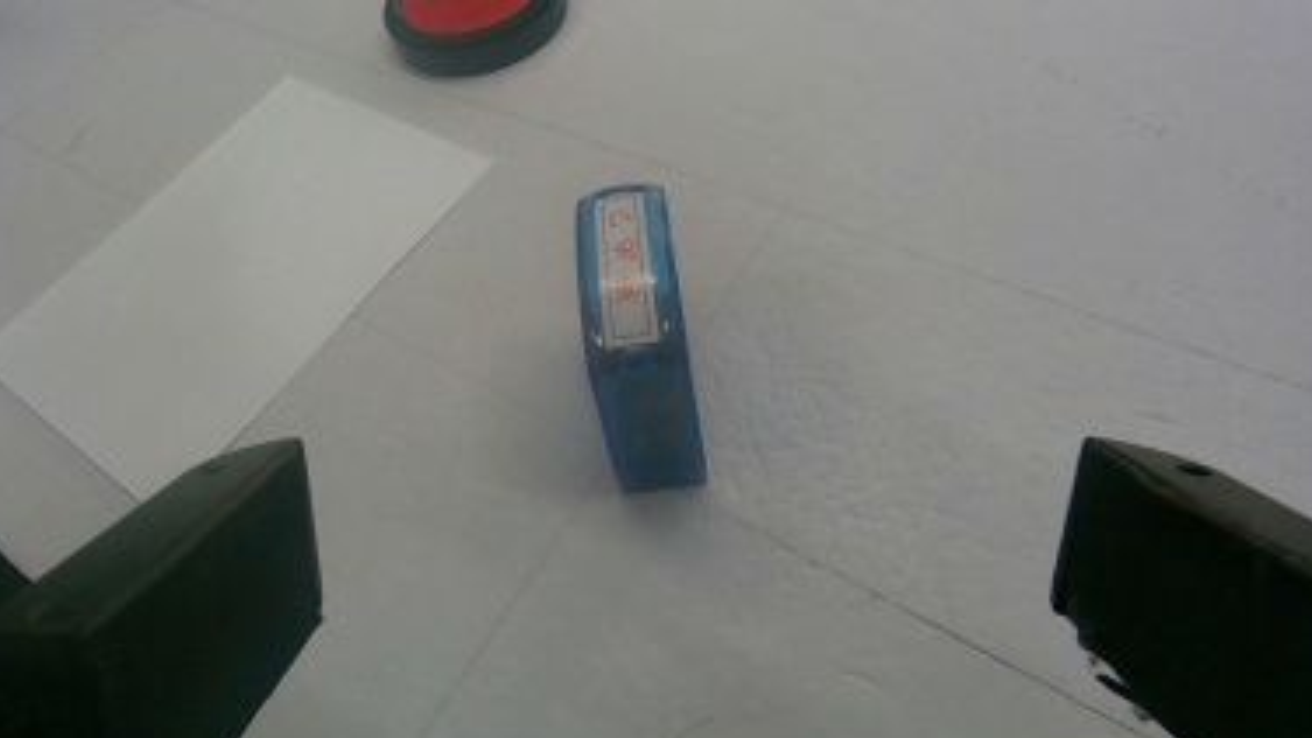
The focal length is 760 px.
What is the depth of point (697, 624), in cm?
16.9
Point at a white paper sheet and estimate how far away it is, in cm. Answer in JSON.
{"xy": [166, 341], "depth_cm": 23.6}
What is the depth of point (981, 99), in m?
0.230
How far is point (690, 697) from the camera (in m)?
0.162
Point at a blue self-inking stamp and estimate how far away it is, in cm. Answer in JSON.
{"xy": [635, 327], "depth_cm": 14.0}
